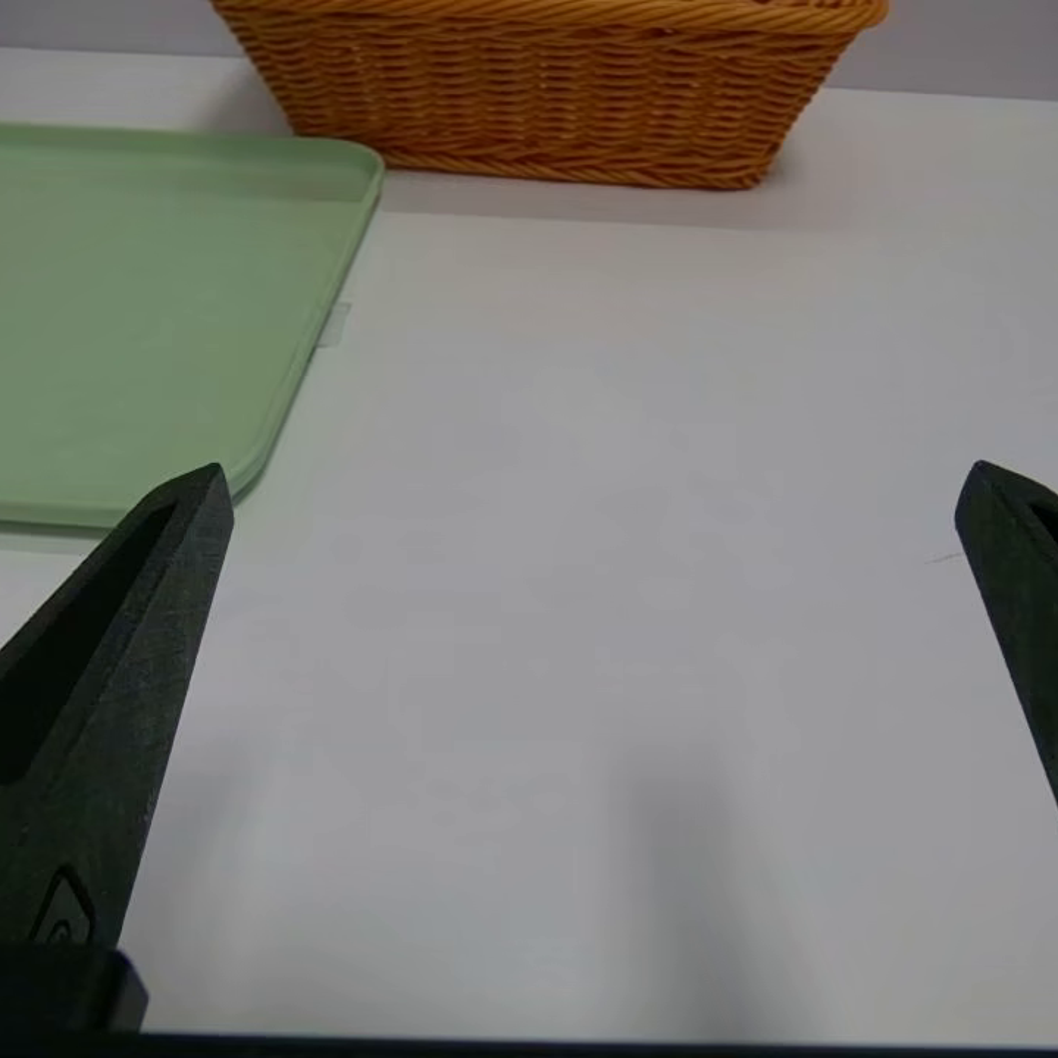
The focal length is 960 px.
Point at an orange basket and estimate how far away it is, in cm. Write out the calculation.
Position in the image: (648, 93)
Opposite edges: (274, 94), (811, 94)
Span in pixels = 811 - 274 = 537 px
Physical span ≈ 23.6 cm
Depth = focal length · physical span / span in pixels = 960 · 23.6 / 537 = 42.2 cm
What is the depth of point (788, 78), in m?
0.39
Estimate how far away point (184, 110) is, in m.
0.50
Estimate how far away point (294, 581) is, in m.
0.25
